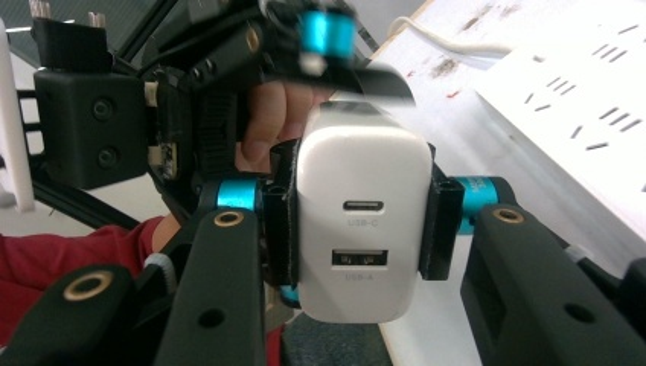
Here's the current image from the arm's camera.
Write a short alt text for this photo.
A close-up of a white charging block held between black and blue gripper jaws, with a person's hand behind.
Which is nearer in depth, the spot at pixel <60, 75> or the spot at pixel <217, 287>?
The spot at pixel <217, 287>, it seems.
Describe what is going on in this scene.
Black gripper jaws with blue metallic parts hold a white charger with its ports facing the camera. A hand and a dark red sleeve are visible behind the mechanism on the left. To the right is a white surface with a white power strip and a cable.
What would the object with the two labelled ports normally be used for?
It is normally used to charge phones and other devices through USB cables.
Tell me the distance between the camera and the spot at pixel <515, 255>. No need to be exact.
It's roughly 6 centimeters from the lens.
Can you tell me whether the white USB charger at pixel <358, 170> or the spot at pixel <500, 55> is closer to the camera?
That would be the white USB charger at pixel <358, 170>.
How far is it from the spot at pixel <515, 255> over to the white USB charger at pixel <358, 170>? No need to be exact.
They're about 4 centimeters apart.
